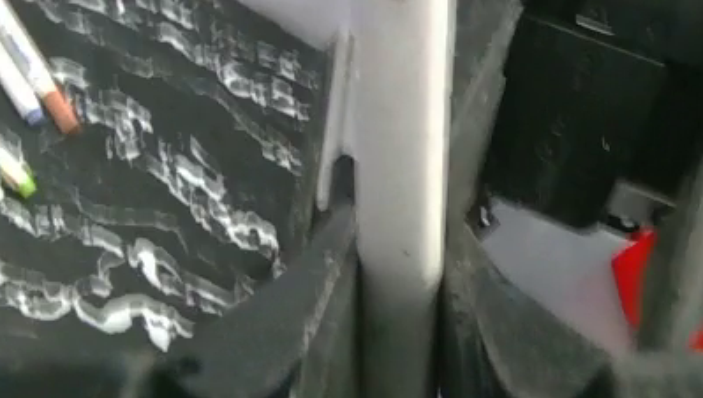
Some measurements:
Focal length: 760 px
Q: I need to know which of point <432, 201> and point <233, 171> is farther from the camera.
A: point <233, 171>
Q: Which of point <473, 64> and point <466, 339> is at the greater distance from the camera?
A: point <473, 64>
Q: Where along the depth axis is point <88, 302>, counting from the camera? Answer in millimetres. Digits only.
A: 458
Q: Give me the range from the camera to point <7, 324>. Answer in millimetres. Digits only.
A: 422
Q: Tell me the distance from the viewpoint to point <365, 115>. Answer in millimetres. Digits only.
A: 106
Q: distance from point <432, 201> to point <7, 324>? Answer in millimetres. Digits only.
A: 371
